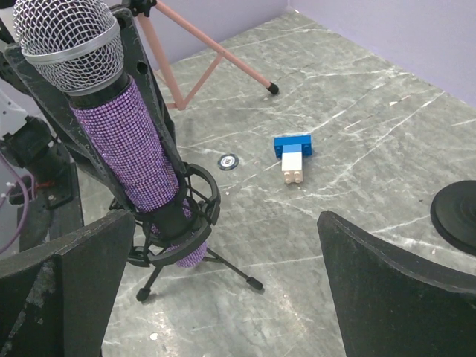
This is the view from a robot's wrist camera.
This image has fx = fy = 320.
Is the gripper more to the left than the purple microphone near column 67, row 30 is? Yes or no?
no
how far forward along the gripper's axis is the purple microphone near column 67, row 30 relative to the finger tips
3.8 inches or so.
